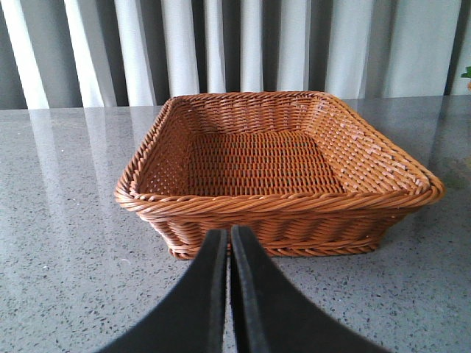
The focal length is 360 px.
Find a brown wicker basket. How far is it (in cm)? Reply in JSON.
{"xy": [287, 165], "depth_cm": 44.5}
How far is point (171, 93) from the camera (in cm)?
77.3
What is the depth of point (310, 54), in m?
0.750
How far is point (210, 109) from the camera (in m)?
0.543
